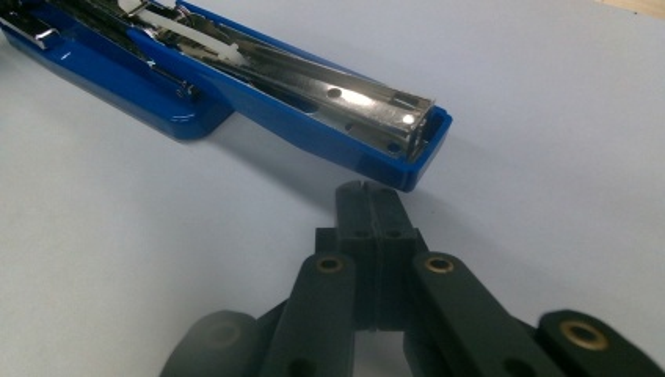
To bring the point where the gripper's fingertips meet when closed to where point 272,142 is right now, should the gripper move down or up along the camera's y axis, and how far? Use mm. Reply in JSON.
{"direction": "up", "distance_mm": 25}

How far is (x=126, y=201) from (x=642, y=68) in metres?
0.226

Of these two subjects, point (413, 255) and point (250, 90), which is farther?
point (250, 90)

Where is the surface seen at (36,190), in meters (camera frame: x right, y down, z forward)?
(-0.108, 0.001, 0.123)

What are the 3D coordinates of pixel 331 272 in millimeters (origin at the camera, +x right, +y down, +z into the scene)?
(0, 16, 65)

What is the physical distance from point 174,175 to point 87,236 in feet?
0.113

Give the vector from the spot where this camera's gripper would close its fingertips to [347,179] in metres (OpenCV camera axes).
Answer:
(-0.003, -0.009, 0.013)

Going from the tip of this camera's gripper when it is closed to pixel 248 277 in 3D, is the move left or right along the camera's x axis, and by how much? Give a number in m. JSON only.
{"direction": "left", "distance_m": 0.035}

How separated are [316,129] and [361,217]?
0.102ft

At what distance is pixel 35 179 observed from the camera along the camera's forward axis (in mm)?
126

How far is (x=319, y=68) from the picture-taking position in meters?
0.103

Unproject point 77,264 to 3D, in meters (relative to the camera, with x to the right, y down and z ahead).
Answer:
(-0.082, 0.025, 0.109)

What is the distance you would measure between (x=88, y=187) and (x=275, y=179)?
0.225 feet

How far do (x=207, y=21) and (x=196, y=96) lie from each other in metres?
0.027

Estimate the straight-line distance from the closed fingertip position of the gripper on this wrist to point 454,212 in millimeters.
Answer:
34

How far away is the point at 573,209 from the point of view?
4.66 inches

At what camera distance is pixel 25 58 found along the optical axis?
162mm

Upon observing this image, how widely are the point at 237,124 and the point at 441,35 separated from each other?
0.110m

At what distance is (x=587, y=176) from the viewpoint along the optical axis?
12.6 centimetres

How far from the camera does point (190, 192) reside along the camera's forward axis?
12.3 centimetres

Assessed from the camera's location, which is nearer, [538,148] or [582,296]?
[582,296]

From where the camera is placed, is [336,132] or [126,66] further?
[126,66]

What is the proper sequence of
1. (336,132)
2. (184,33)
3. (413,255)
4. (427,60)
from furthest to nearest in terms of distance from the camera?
(427,60), (184,33), (336,132), (413,255)

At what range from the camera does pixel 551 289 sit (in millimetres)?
104

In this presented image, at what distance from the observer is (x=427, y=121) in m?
0.089

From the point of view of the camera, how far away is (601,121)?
139mm

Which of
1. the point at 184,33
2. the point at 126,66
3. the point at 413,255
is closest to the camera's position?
the point at 413,255
